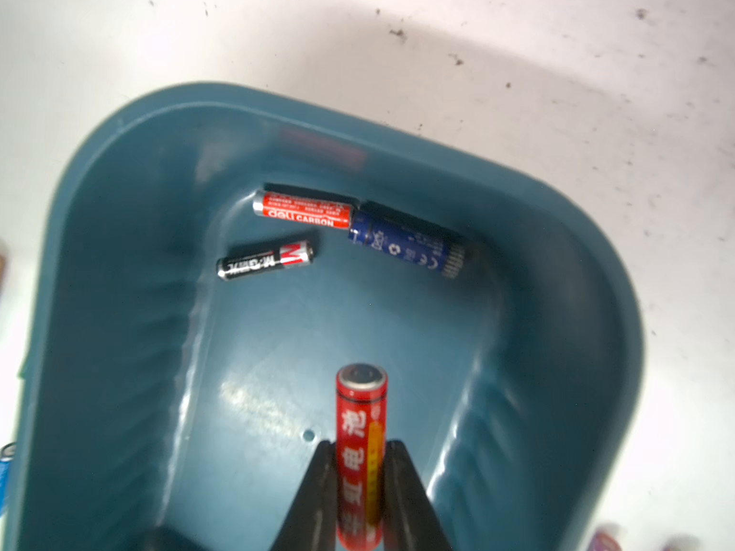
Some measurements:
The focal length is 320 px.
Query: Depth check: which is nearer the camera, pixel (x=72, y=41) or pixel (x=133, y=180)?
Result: pixel (x=133, y=180)
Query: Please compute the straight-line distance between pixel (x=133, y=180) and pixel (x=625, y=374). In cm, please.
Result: 14.9
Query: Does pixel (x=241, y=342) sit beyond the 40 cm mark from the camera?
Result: no
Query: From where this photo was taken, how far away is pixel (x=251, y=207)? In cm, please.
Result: 13.9
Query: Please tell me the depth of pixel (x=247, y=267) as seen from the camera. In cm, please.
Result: 13.8
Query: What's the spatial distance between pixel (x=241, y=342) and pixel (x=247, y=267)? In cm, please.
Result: 3.5
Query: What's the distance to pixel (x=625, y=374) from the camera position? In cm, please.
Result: 8.4
